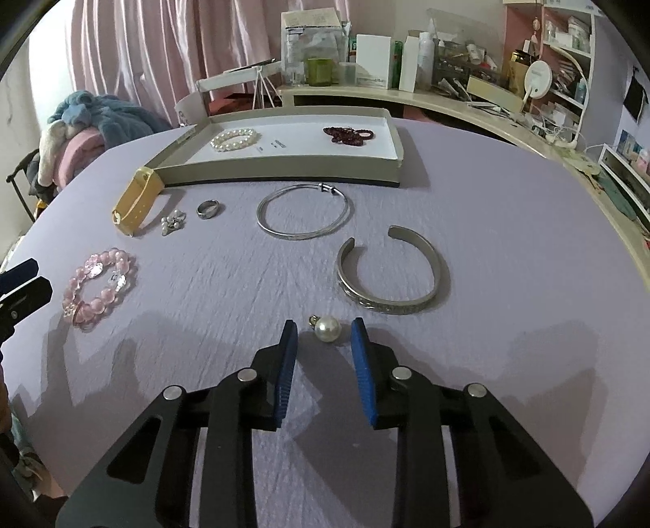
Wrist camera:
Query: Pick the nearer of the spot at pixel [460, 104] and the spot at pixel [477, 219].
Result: The spot at pixel [477, 219]
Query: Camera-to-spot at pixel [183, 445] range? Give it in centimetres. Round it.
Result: Roughly 5 cm
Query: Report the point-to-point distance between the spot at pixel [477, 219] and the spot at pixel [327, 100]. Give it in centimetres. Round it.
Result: Roughly 68 cm
